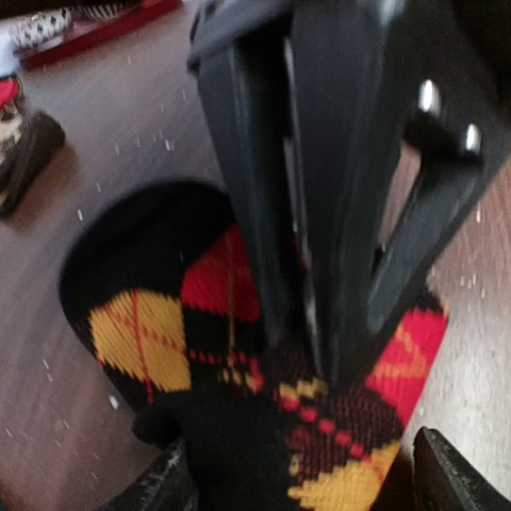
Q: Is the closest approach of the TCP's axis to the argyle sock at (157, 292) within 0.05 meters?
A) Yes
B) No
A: B
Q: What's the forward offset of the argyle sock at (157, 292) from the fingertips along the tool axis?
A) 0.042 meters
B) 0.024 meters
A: A
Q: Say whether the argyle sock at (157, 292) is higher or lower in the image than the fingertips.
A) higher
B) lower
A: A
